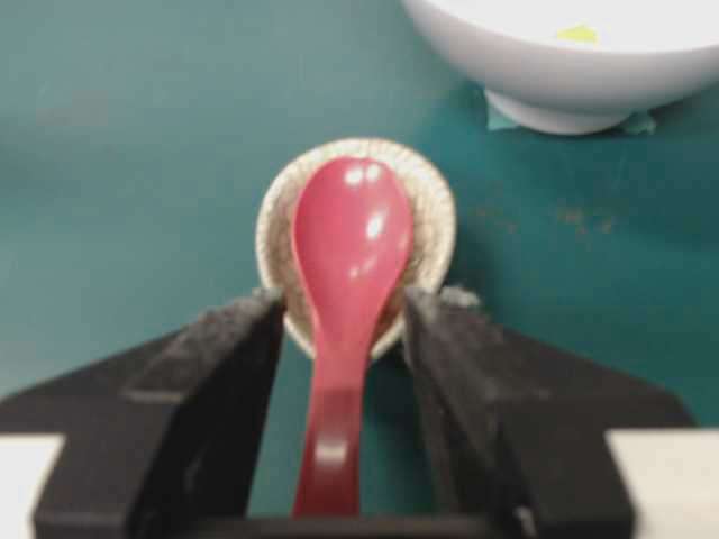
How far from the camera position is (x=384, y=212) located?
227mm

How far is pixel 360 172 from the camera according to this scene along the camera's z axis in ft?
0.76

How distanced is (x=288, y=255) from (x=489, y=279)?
0.229 feet

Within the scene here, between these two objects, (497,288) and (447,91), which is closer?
(497,288)

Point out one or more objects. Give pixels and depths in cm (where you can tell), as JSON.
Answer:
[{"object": "spoon handle", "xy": [337, 404]}, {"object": "block", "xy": [576, 35]}, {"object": "bowl", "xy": [561, 79], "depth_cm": 22.8}]

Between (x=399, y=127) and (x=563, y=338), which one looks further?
(x=399, y=127)

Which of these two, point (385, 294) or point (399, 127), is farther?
point (399, 127)

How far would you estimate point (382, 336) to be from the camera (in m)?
0.21

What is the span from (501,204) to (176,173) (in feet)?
0.41

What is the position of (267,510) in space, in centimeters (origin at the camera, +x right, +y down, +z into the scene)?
(-2.5, 6.7, 21.1)

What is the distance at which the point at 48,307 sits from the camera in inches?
9.91

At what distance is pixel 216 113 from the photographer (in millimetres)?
310

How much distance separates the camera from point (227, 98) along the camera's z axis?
31.6 cm

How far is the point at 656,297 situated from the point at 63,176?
226 mm

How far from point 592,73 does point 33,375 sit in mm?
200

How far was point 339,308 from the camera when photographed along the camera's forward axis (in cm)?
20.2

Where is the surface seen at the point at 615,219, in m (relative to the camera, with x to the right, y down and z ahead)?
(0.093, -0.022, 0.262)

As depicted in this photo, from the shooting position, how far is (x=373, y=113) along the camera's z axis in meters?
0.30
